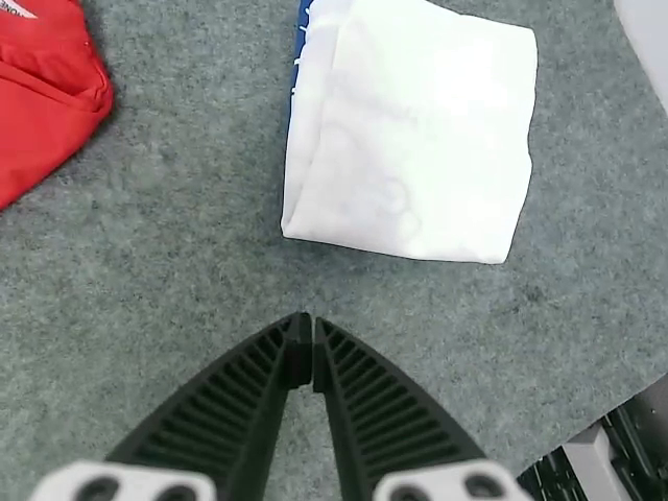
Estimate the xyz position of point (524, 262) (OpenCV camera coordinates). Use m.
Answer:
(0.130, 0.008, 0.340)

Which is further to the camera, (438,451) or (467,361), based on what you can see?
(467,361)

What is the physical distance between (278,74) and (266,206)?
93 mm

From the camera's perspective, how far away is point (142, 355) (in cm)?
28.1

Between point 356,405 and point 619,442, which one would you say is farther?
point 619,442

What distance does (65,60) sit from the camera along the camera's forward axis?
0.920ft

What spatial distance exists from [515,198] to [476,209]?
1.11 inches

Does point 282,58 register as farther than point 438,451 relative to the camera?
Yes

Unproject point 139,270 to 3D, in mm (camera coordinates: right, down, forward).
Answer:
(-125, 12, 288)

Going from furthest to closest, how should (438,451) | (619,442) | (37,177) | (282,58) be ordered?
(619,442) > (282,58) > (37,177) > (438,451)

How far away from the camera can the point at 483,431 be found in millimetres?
313

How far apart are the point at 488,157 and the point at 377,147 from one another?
0.07m

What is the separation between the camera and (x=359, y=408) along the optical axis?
9.7 cm

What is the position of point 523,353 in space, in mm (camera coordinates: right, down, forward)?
(125, 71, 328)

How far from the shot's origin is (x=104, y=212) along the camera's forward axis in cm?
29.0

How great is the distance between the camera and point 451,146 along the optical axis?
0.936 feet

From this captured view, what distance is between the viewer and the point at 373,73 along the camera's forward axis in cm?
27.9

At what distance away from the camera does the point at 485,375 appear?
32.0 centimetres

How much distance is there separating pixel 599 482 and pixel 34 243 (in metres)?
1.25

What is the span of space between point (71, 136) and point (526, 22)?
0.34 m

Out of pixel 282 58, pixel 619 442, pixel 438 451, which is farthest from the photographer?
pixel 619 442

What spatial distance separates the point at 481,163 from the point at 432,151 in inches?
1.29

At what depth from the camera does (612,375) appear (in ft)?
1.11
